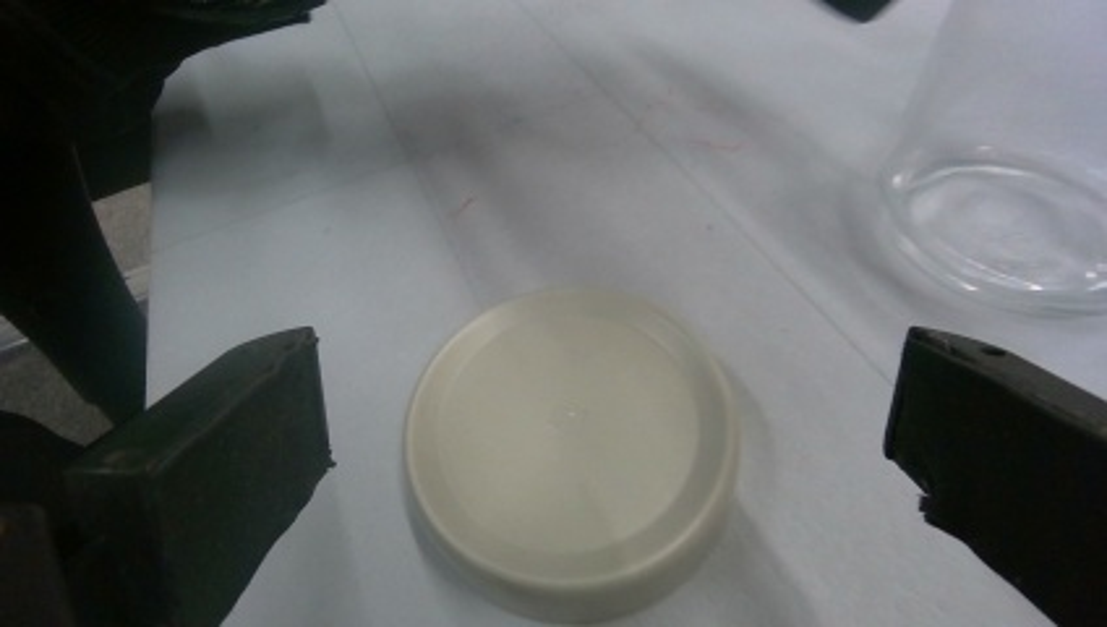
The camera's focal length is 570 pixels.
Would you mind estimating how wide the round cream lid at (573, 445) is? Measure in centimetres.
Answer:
8.0 cm
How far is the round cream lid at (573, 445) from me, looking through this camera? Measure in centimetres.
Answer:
13.4 cm
